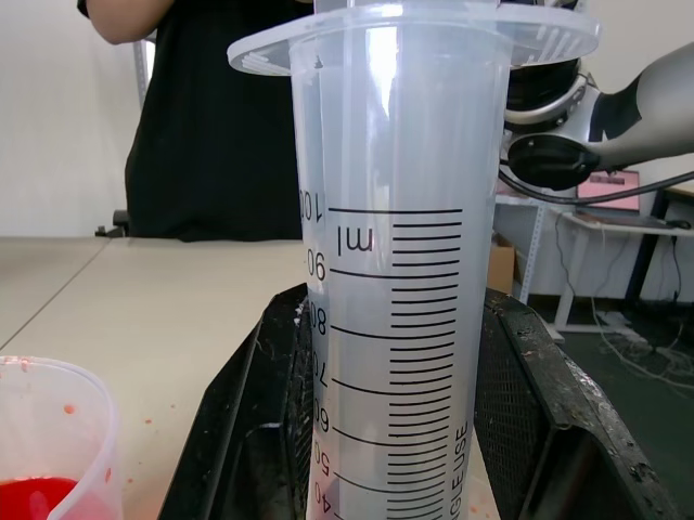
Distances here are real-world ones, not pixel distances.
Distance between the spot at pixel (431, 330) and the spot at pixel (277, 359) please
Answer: 2.6cm
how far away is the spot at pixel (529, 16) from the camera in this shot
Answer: 6.2cm
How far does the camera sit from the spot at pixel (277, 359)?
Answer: 6.8cm
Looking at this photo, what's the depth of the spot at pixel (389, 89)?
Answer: 6.5cm
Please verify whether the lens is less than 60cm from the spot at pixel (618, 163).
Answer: yes
